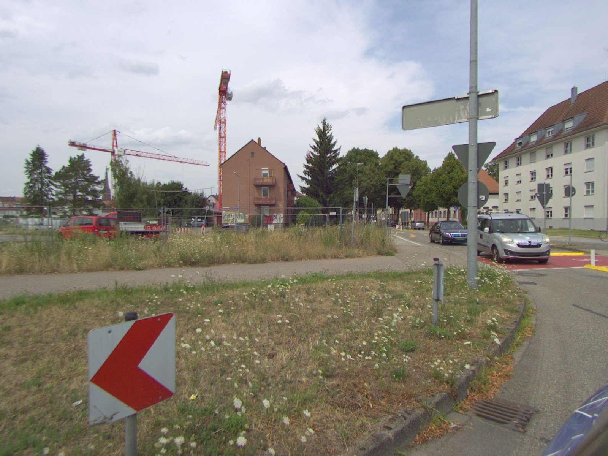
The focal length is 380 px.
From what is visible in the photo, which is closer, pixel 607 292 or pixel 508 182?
pixel 607 292

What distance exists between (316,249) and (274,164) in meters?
42.7

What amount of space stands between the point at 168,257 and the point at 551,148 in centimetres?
5817

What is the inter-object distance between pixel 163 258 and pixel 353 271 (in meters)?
6.31

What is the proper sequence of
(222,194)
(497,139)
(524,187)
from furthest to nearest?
(524,187) → (222,194) → (497,139)

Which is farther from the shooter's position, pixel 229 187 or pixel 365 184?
pixel 365 184

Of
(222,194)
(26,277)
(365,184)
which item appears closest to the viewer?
(26,277)

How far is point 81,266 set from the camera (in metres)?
11.2

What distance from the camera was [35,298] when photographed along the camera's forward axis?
6994mm

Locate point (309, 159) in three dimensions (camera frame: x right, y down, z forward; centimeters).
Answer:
(98, -1162, 6626)

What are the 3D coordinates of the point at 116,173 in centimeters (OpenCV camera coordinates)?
(-3303, -918, 6471)

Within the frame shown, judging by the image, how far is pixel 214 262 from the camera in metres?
12.8

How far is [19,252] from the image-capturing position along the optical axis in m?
10.7

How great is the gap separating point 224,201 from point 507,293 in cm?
5133

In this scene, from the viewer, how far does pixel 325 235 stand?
1627 cm

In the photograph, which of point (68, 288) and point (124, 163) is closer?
point (68, 288)

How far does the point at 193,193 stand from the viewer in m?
76.7

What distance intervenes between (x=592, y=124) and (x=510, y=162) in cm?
1913

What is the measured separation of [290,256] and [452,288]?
691cm

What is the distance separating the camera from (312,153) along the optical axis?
67007 mm

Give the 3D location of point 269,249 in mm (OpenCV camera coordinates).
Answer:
(-1278, 772, 13961)

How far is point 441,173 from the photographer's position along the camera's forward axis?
187 ft

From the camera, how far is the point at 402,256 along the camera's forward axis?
50.5ft
